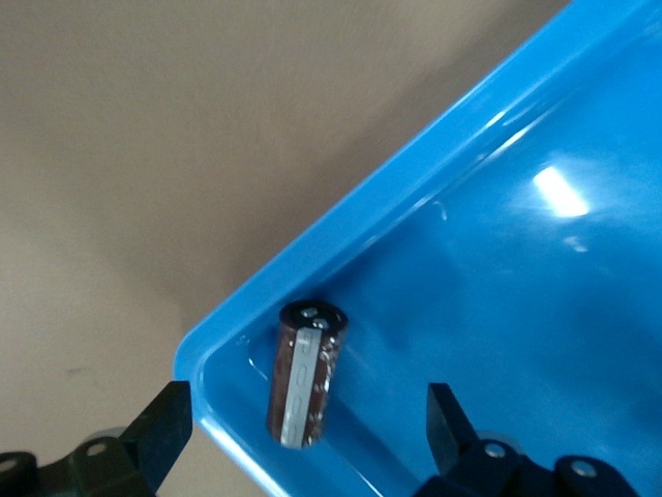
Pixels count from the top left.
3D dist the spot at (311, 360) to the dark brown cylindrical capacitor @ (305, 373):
7 millimeters
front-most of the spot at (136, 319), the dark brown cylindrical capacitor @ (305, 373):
the dark brown cylindrical capacitor @ (305, 373)
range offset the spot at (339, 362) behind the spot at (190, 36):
33 millimeters
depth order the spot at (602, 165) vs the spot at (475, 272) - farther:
the spot at (475, 272)
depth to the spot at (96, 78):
171 millimeters
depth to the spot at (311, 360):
160 millimeters
